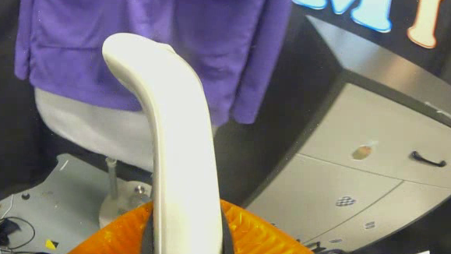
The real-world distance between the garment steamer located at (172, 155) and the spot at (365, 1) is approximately 877 millimeters.
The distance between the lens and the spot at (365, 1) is 661 millimeters.
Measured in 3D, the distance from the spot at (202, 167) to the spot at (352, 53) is 350 millimeters.
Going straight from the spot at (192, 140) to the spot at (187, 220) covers 44 millimeters.
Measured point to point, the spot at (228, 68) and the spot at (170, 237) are 263 millimeters apart.
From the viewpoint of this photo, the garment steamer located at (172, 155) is 118 millimeters away.
